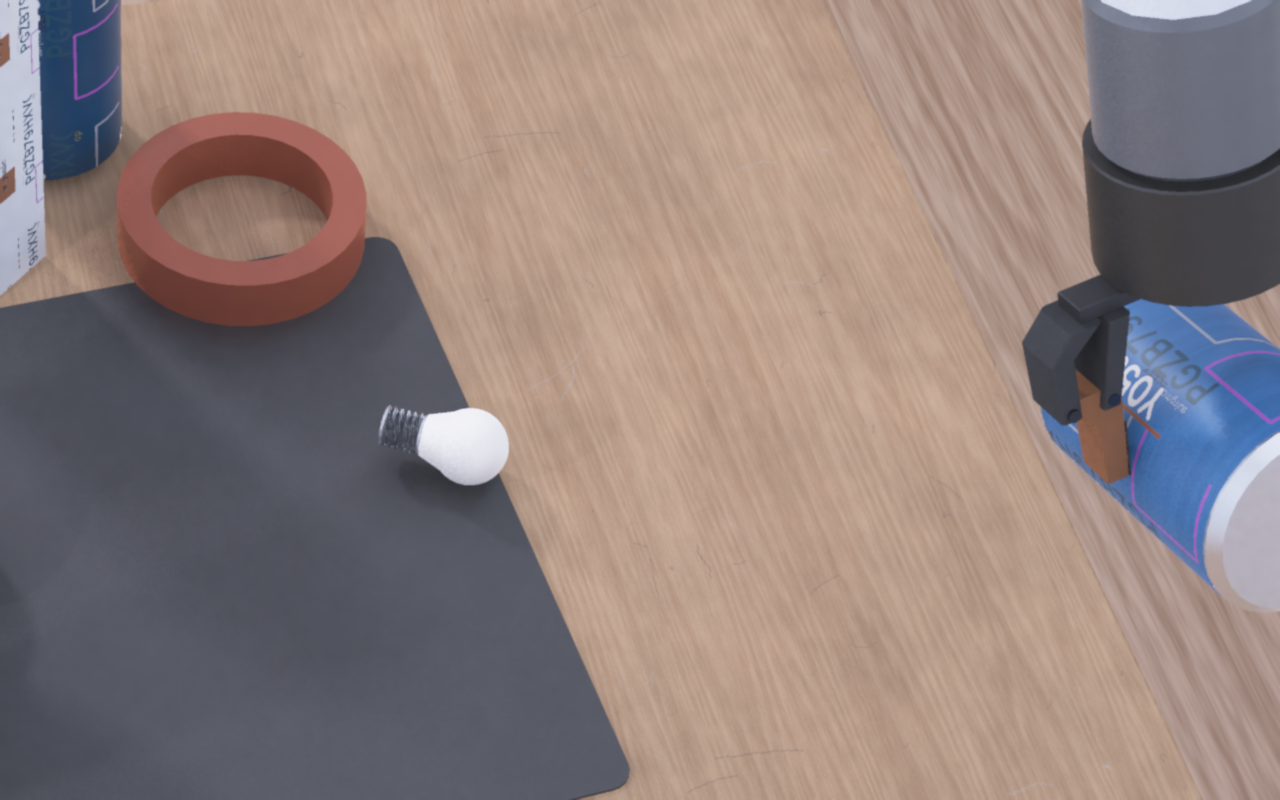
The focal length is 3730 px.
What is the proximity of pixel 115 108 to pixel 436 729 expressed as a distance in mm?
337

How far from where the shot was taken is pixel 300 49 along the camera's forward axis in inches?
65.59

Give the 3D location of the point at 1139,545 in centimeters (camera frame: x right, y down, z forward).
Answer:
(34.7, 10.1, 258.9)

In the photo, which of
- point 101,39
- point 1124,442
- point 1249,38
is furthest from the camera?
point 101,39

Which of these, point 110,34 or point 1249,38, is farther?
point 110,34

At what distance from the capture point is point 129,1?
9.432ft

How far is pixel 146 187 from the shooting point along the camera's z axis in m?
1.562

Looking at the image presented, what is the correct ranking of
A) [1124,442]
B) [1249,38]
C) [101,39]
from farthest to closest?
[101,39]
[1124,442]
[1249,38]

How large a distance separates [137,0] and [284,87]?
1261 mm

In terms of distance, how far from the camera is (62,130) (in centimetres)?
156.8

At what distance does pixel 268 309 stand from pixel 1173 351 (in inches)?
17.84

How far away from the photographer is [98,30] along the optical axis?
60.65 inches

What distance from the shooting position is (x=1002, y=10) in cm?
296.3

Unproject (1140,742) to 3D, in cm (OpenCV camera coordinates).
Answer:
(19.3, 13.2, 144.1)

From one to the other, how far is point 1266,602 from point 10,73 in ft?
1.814

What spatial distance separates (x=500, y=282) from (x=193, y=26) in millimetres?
205

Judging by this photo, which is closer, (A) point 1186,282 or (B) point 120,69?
(A) point 1186,282

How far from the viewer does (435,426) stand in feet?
4.867

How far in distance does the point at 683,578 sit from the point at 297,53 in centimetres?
33.9

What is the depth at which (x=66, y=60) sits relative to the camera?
154.0 centimetres

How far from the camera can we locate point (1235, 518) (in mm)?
1191

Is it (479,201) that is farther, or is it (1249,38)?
(479,201)

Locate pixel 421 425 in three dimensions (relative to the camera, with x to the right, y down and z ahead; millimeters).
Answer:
(-87, 10, 1486)
